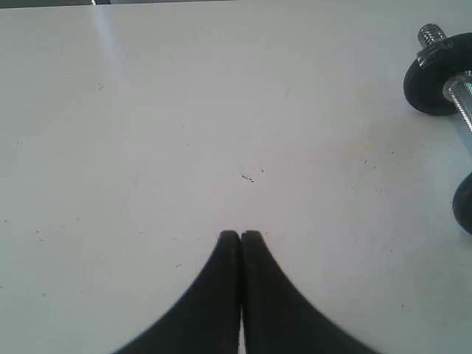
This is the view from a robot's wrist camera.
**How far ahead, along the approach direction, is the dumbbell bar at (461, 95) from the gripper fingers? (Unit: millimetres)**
223 millimetres.

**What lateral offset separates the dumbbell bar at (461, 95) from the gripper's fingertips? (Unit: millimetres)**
Right by 199 millimetres.

